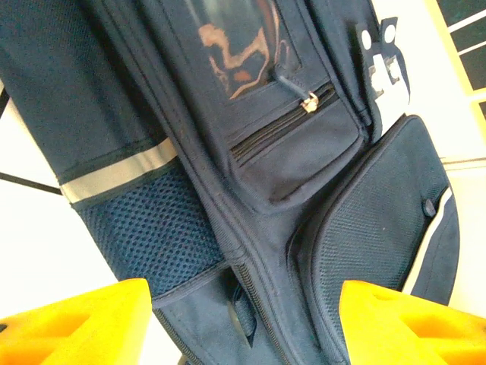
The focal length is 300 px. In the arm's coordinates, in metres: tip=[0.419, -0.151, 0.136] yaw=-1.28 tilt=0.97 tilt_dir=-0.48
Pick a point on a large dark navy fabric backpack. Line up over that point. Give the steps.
Large dark navy fabric backpack: pixel (328, 199)
Spot straight below the gripper: (98, 265)
Gap right in the image ≈ 0.108 m
Gap up in the image ≈ 0.042 m
Image right, in the arm's axes = (cos(yaw), sin(yaw)) = (cos(-1.28), sin(-1.28)) = (0.287, -0.958)
Image up, in the arm's axes = (-sin(yaw), cos(yaw)) = (0.958, 0.287)
Move = gap right * image right + gap up * image up = 0.108 * (0.287, -0.958) + 0.042 * (0.958, 0.287) = (0.071, -0.091) m
New position = tip + move = (0.419, -0.151) + (0.071, -0.091) = (0.490, -0.242) m
Length of the move = sqrt(0.071^2 + (-0.091)^2) = 0.115 m
Lined up before the move (within 0.02 m)? 0.115 >= 0.02, so no
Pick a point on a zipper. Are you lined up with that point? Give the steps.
Zipper: pixel (274, 127)
Spot straight below the gripper: (98, 265)
Gap right in the image ≈ 0.070 m
Gap up in the image ≈ 0.084 m
Image right, in the arm's axes = (cos(yaw), sin(yaw)) = (cos(-1.28), sin(-1.28)) = (0.287, -0.958)
Image up, in the arm's axes = (-sin(yaw), cos(yaw)) = (0.958, 0.287)
Move = gap right * image right + gap up * image up = 0.070 * (0.287, -0.958) + 0.084 * (0.958, 0.287) = (0.101, -0.043) m
New position = tip + move = (0.419, -0.151) + (0.101, -0.043) = (0.520, -0.194) m
Length of the move = sqrt(0.101^2 + (-0.043)^2) = 0.110 m
Lined up (within 0.02 m)? 0.110 >= 0.02, so no
